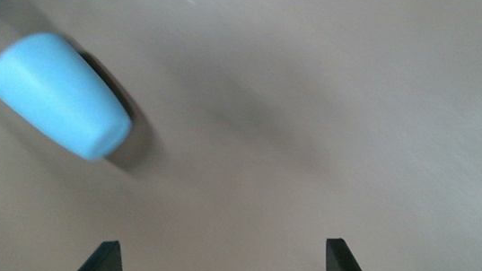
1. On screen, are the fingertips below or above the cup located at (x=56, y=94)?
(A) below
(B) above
A
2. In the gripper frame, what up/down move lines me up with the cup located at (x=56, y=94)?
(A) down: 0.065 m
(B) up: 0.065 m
B
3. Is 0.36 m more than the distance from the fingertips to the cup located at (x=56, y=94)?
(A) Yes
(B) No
A
